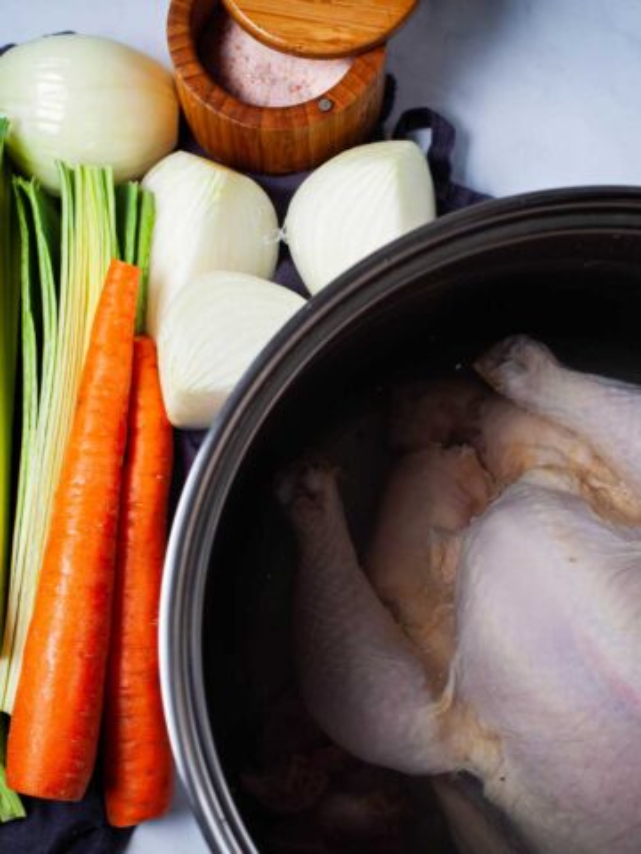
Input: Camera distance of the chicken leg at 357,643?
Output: roughly 22.8 in
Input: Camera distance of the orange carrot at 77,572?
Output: roughly 23.8 in
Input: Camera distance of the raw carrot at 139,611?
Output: roughly 24.6 in
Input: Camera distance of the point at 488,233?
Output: roughly 21.6 in
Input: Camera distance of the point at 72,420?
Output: roughly 25.1 in
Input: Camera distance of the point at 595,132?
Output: roughly 27.3 in
